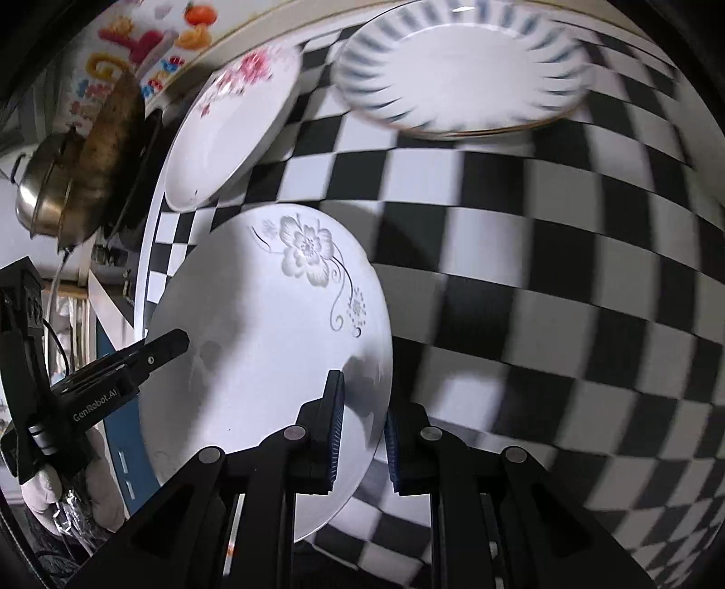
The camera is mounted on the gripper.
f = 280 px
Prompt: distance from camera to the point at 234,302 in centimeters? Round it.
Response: 18 centimeters

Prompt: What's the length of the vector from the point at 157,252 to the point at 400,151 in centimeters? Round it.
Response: 33 centimeters

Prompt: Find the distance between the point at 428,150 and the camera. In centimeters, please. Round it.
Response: 15 centimeters

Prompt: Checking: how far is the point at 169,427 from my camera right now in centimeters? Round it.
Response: 16 centimeters

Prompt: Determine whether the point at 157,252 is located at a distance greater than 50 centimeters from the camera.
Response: No

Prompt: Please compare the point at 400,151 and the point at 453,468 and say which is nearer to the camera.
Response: The point at 453,468

